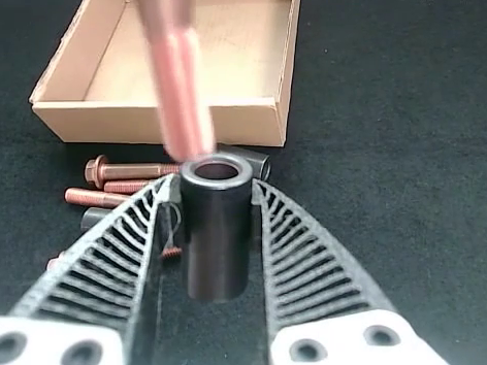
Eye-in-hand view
Could you tell me the width of the upright black sleeve @ column 216, row 229?
around 1.8 centimeters
Do you think the cardboard box @ column 118, row 123 or the upright black sleeve @ column 216, row 229 is closer to the camera?
the upright black sleeve
How long is the upright black sleeve @ column 216, row 229 please?
around 4.0 centimeters
